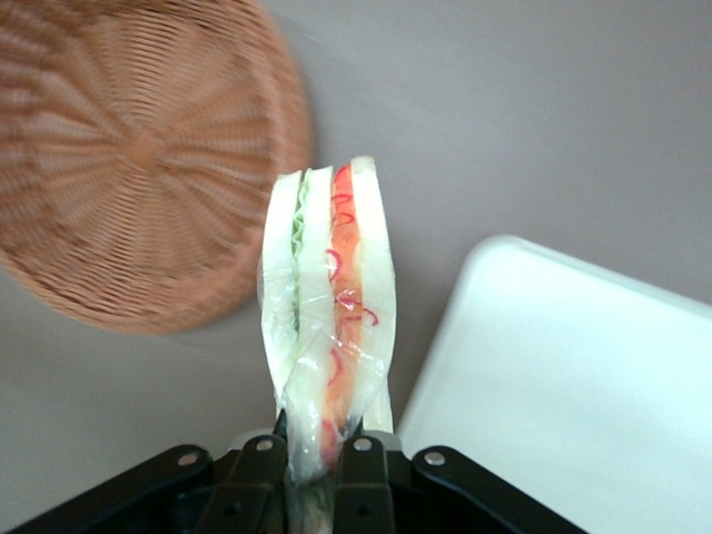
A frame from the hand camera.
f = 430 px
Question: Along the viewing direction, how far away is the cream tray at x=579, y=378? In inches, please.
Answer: 14.7 inches.

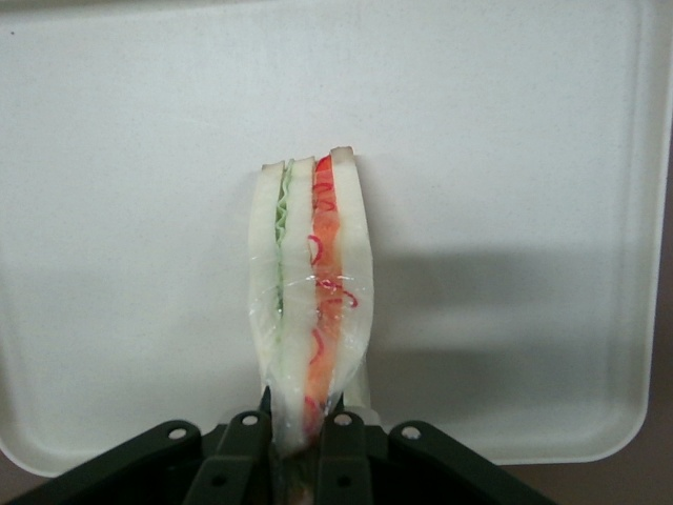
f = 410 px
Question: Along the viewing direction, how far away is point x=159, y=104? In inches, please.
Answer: 8.4 inches.

